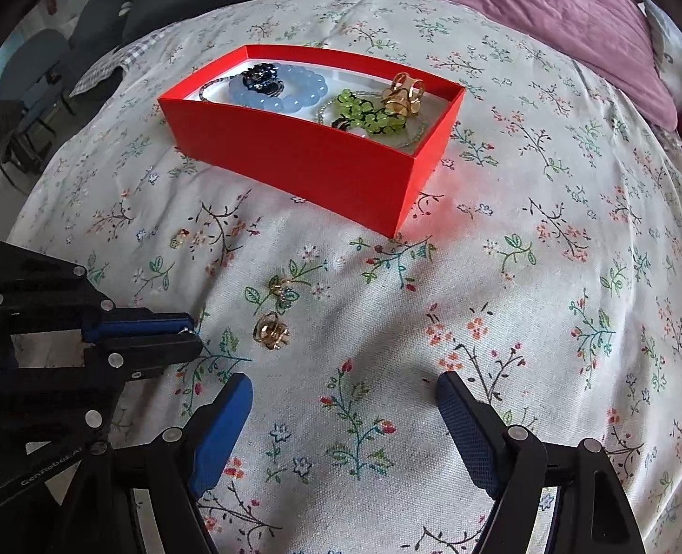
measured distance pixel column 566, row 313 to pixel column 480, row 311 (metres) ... 0.059
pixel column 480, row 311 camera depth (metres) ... 0.125
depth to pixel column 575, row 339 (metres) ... 0.116
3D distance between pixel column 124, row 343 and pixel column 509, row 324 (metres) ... 0.177
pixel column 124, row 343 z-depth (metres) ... 0.095
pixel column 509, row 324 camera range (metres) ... 0.121
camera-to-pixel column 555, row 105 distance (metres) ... 0.200
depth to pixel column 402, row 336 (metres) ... 0.124
